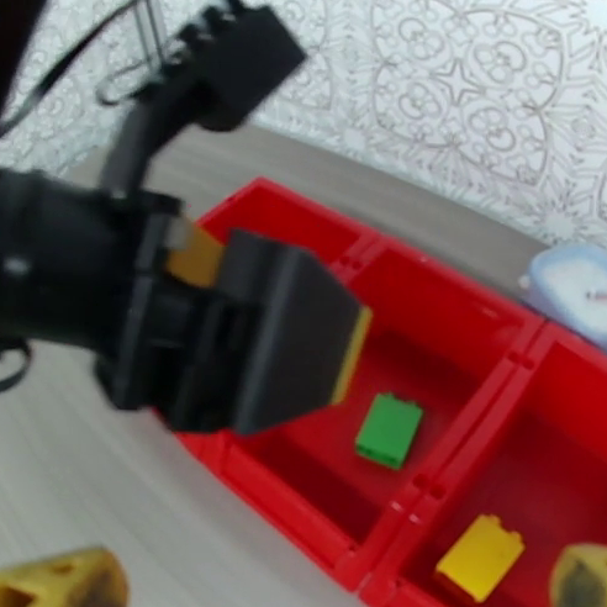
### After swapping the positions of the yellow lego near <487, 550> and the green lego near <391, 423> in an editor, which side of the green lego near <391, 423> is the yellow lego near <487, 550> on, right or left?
left

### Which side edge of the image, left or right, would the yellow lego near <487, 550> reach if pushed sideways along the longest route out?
left

